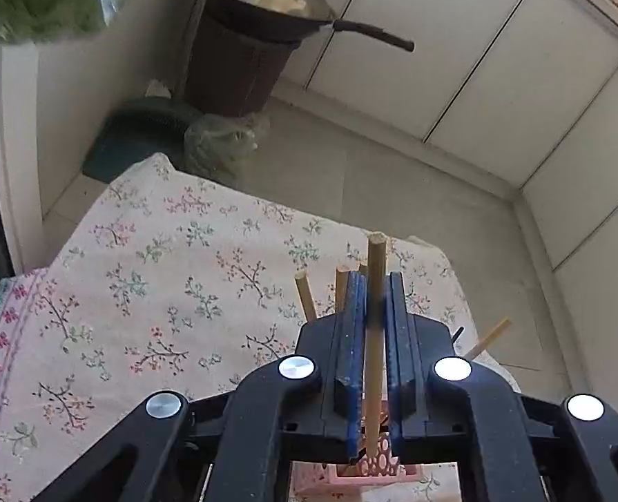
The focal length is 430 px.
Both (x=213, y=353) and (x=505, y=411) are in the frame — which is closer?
(x=505, y=411)

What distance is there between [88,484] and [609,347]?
3.533 feet

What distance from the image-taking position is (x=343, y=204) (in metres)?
1.077

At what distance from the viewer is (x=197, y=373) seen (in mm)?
390

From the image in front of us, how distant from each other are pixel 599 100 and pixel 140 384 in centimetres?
136.1

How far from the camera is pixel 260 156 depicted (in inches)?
42.03

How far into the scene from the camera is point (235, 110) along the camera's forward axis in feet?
3.185

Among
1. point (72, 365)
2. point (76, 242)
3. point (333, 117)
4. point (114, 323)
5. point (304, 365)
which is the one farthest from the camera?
point (333, 117)

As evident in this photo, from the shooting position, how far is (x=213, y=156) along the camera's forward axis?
80.2 cm

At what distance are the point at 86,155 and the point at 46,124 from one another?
0.237 metres

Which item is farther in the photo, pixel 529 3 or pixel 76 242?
pixel 529 3

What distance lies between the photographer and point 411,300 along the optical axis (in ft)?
1.818

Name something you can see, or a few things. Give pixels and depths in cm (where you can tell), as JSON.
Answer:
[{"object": "floral tablecloth", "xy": [157, 283], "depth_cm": 43.1}, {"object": "pink perforated holder", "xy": [371, 473]}, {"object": "wooden chopstick", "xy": [375, 283]}]

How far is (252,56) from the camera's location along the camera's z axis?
0.847 meters

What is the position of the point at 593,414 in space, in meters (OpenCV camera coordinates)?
(0.048, 0.032, 0.060)

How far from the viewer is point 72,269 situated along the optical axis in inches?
15.61

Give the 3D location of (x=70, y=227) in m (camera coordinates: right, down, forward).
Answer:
(-0.456, -0.026, 0.721)

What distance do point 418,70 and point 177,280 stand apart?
955 mm
